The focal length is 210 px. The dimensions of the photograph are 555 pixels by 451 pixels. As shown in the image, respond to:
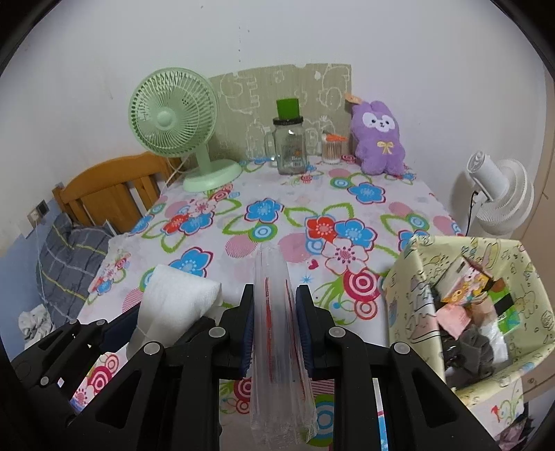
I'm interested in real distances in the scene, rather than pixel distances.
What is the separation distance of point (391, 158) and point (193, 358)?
1.795ft

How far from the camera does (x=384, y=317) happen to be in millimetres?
217

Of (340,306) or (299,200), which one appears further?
(299,200)

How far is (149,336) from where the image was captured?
106mm

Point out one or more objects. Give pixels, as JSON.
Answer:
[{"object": "paper-covered box", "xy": [486, 385]}, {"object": "glossy clear plastic bag", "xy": [278, 347]}]

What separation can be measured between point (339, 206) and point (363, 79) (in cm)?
40.3

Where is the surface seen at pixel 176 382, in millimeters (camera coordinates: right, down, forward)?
(-39, 57, 64)

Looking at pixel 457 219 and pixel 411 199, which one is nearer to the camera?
pixel 411 199

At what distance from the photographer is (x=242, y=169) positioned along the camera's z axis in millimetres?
584

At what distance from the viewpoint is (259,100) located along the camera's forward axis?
20.31 inches

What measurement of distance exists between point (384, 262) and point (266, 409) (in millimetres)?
266

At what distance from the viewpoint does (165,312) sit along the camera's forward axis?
11.2 centimetres

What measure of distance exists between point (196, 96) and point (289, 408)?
1.540 ft

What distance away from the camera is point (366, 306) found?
23.3 cm

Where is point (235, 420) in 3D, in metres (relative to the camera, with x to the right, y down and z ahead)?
(-0.040, 0.180, 0.151)

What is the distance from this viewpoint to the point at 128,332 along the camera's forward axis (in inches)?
4.18

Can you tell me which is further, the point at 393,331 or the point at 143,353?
the point at 393,331

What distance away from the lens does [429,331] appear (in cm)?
11.0
